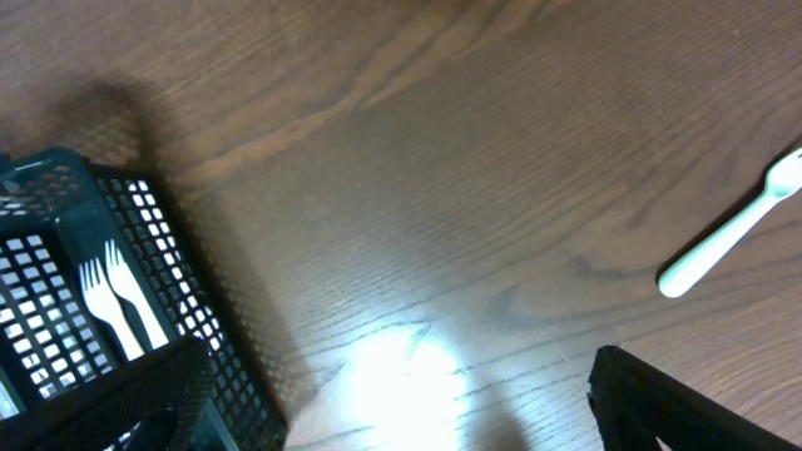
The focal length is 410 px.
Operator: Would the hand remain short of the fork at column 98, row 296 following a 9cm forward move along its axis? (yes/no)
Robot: Yes
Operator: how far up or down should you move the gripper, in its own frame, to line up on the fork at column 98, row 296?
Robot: Down: 12.5cm
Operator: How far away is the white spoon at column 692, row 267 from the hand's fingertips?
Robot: 31.9cm
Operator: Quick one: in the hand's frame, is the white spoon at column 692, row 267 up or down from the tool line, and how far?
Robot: Down: 9.1cm
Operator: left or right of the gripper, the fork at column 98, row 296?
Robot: Left
